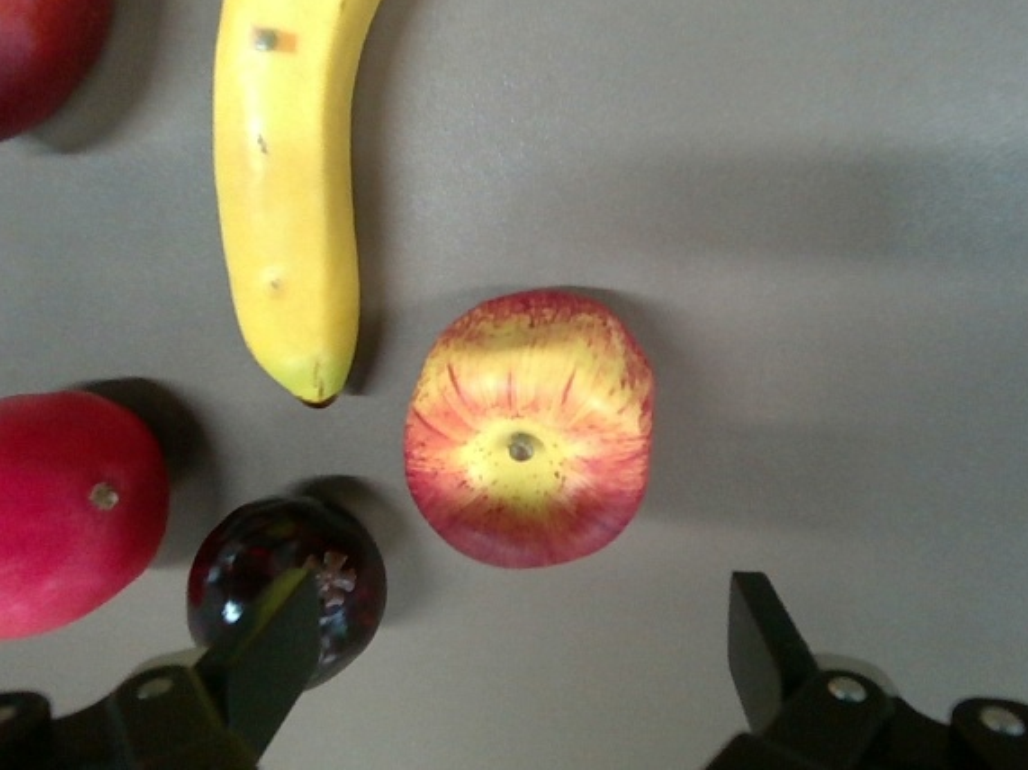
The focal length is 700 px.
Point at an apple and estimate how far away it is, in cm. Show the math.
Position in the image: (532, 405)
Endpoints: (405, 429), (650, 429)
Span in the image = 650 - 405 = 245 px
Physical span: about 6.1 cm
Distance = focal length * physical span / span in the image = 700 * 6.1 / 245 = 17.4 cm
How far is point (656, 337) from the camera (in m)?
0.225
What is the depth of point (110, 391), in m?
0.251
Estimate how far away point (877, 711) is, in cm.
10.0
